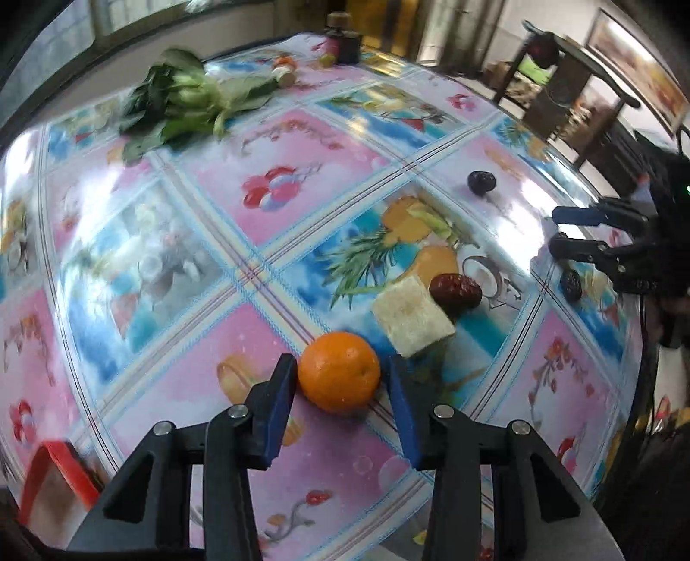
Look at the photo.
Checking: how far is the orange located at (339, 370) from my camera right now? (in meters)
0.098 meters
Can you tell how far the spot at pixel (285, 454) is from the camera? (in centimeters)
10.9 centimeters
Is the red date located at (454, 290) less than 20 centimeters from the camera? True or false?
true
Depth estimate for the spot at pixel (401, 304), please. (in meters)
0.127 meters
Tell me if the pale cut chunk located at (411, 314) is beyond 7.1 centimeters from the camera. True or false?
true
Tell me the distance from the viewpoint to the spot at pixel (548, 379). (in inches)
5.3 inches
